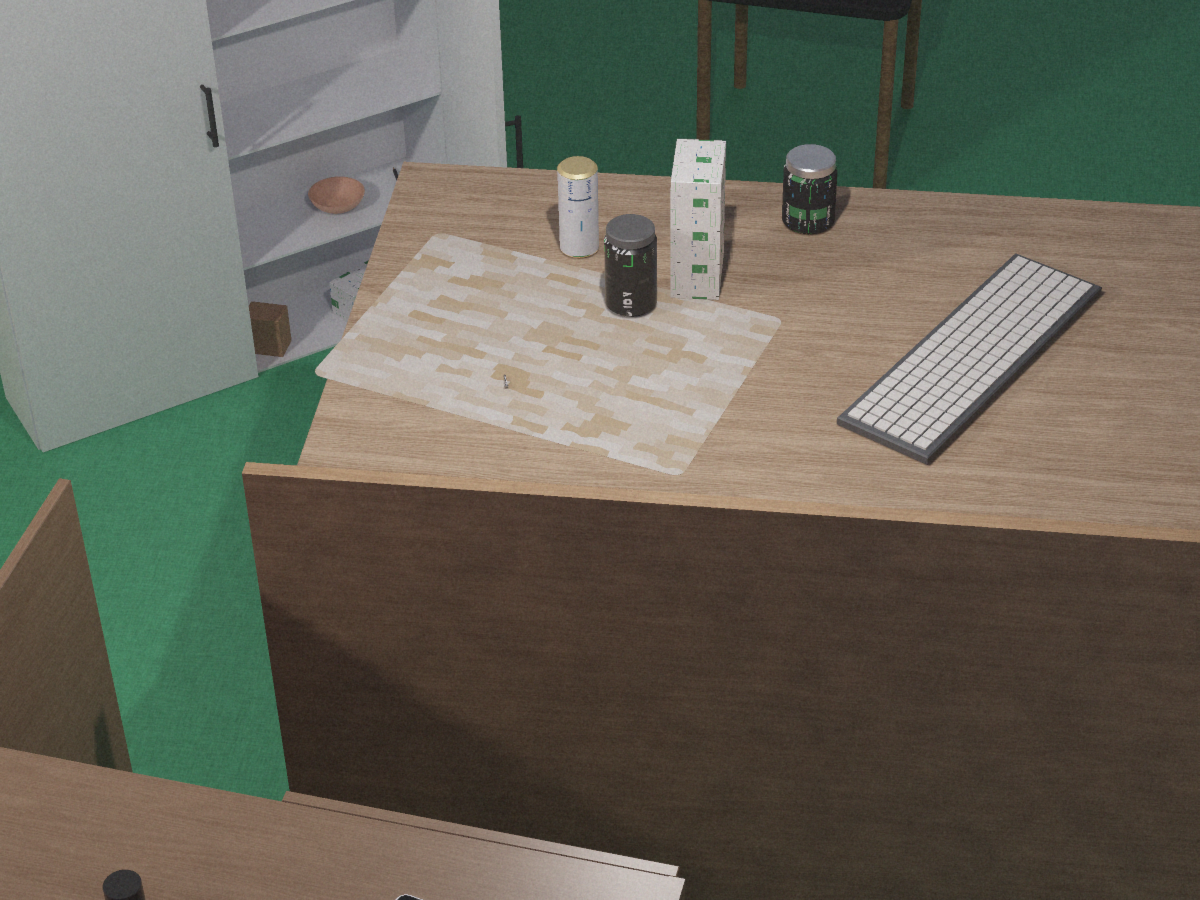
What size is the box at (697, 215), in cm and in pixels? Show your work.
Physical size ≈ 20.7 cm
Opposite edges: (695, 298), (699, 140)
Apparent size = √((699 − 695)² + (298 − 140)²) = 158 px
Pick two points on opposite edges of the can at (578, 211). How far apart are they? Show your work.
Physical size ≈ 13.9 cm
Opposite edges: (577, 156), (579, 257)
Apparent size = √((579 − 577)² + (257 − 156)²) = 101 px
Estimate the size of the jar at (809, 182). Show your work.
Physical size ≈ 12.0 cm
Opposite edges: (806, 233), (812, 144)
Apparent size = √((812 − 806)² + (233 − 144)²) = 89 px
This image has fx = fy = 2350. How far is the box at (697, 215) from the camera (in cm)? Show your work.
Distance from the camera = focal length × physical size ÷ apparent size = 2350 × 20.7 ÷ 158 = 307.9 cm
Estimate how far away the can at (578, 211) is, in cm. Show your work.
Distance from the camera = focal length × physical size ÷ apparent size = 2350 × 13.9 ÷ 101 = 323.4 cm
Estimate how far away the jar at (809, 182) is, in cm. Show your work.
Distance from the camera = focal length × physical size ÷ apparent size = 2350 × 12.0 ÷ 89 = 316.9 cm
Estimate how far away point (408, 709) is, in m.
2.846
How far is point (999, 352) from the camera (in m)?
2.966
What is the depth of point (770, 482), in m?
2.806
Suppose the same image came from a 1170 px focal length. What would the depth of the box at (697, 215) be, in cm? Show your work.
Distance from the camera = focal length × physical size ÷ apparent size = 1170 × 20.7 ÷ 158 = 153.3 cm
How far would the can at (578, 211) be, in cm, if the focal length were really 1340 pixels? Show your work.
Distance from the camera = focal length × physical size ÷ apparent size = 1340 × 13.9 ÷ 101 = 184.4 cm
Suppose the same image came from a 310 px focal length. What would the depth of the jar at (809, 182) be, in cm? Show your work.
Distance from the camera = focal length × physical size ÷ apparent size = 310 × 12.0 ÷ 89 = 41.8 cm
